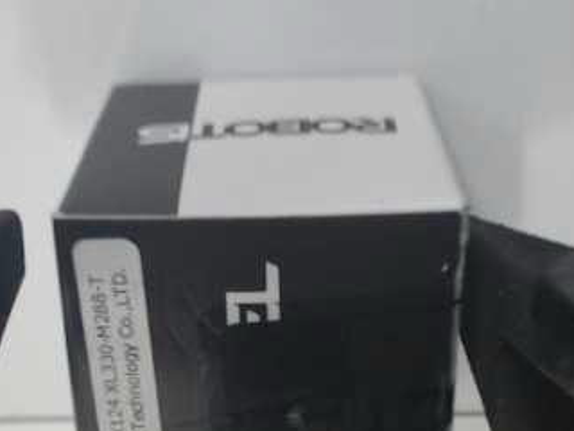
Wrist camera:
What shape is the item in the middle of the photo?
It is shaped like a cuboid, with flat faces and straight edges.
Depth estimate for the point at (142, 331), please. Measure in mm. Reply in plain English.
It's 138 millimetres away.
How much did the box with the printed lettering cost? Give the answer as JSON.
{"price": null, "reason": "The photo can't show what it cost."}
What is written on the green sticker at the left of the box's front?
The sticker is whitish, not green; it includes "XL330-M288-T".
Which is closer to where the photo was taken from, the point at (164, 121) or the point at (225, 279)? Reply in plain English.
The point at (225, 279) is closer.
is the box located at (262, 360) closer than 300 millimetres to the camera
Yep
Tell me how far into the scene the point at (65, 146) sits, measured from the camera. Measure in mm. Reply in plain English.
Somewhere near 189 millimetres.
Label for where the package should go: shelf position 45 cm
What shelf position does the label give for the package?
The label gives a shelf position of 45 cm.
